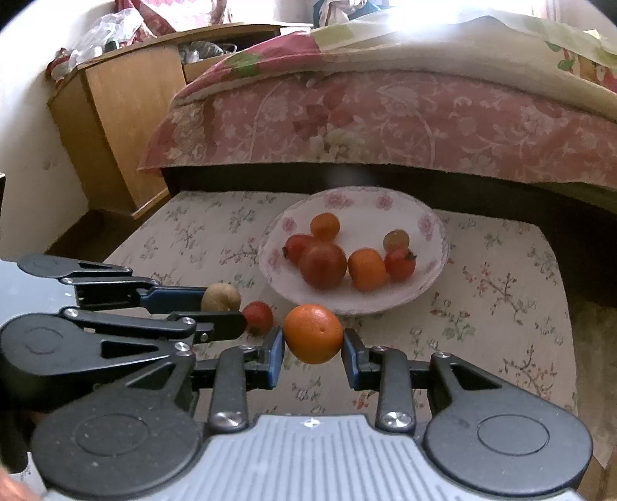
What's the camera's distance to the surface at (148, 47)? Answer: approximately 58.3 cm
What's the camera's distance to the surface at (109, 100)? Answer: approximately 55.8 cm
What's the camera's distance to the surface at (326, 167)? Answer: approximately 35.3 cm
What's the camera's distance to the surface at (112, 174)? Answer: approximately 70.1 cm
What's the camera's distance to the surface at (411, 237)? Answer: approximately 28.4 cm
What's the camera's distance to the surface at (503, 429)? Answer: approximately 4.5 cm
